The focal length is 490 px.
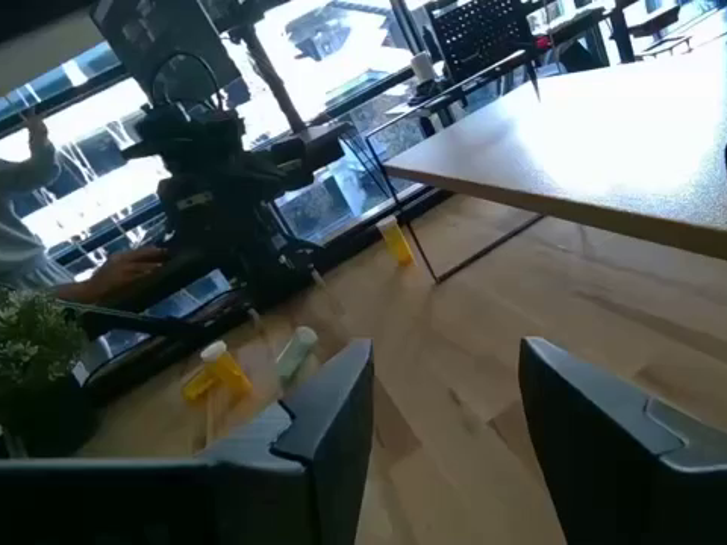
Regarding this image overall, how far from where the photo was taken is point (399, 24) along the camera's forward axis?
2.952 m

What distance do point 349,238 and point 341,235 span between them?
16 mm

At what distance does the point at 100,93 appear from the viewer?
3109 millimetres

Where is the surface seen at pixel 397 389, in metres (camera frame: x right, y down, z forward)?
(0.030, 0.101, 0.423)

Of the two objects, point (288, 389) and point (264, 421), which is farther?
point (288, 389)

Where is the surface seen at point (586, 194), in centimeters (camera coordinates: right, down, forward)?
(10.3, -3.6, 21.8)

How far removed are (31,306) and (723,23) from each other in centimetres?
477.5

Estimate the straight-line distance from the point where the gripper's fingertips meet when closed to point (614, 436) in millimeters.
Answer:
45

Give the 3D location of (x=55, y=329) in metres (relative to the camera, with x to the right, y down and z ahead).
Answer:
(-0.351, 0.065, 0.592)

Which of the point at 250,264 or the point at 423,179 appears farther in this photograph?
the point at 250,264

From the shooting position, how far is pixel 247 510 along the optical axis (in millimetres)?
39

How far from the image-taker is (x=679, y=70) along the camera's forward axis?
32.2 centimetres

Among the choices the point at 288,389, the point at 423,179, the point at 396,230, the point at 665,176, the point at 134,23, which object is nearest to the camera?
the point at 665,176

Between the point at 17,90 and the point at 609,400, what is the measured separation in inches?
146.41

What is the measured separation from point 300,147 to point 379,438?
0.401m

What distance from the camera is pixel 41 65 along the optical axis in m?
2.996

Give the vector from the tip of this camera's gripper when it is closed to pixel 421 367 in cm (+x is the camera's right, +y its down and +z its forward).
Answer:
(3.2, 6.5, 32.7)

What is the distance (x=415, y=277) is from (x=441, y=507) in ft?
1.081

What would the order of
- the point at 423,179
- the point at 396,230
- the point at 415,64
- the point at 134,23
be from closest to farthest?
the point at 423,179 → the point at 396,230 → the point at 134,23 → the point at 415,64

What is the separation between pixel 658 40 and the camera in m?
3.566

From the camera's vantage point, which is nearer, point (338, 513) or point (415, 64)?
point (338, 513)

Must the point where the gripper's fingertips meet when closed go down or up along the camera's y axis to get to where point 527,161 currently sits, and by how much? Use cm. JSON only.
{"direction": "up", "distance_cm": 8.9}

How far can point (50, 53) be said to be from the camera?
9.806 feet

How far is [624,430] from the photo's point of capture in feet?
0.207

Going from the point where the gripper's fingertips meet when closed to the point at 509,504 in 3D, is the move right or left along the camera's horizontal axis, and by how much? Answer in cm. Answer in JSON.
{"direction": "right", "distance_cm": 6.4}

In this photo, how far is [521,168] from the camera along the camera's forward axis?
29.2cm

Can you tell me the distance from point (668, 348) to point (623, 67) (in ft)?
0.802
